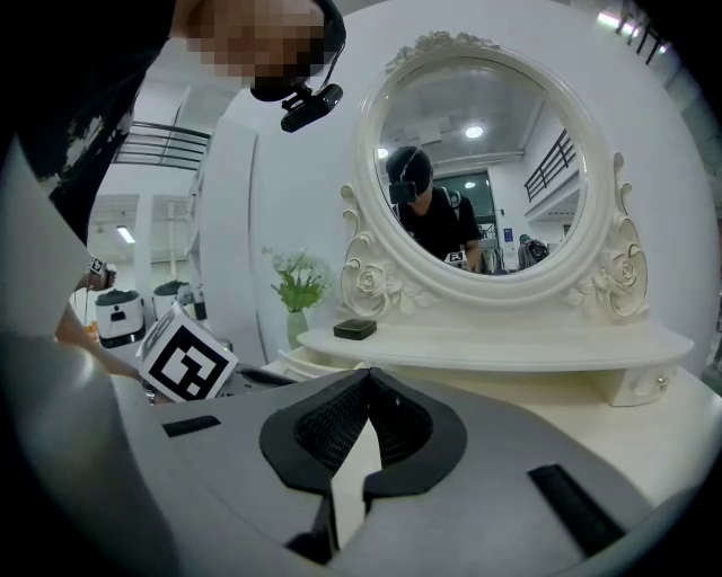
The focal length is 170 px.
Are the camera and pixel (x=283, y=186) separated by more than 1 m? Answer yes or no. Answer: No.
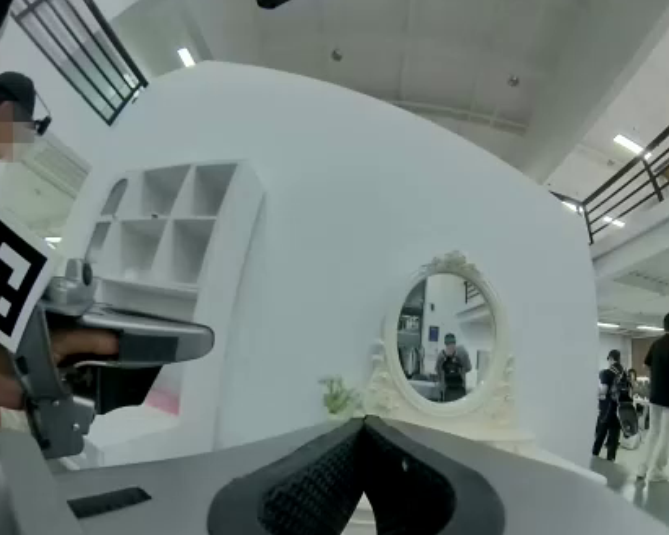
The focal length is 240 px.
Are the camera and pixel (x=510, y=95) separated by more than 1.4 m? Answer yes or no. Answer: Yes.
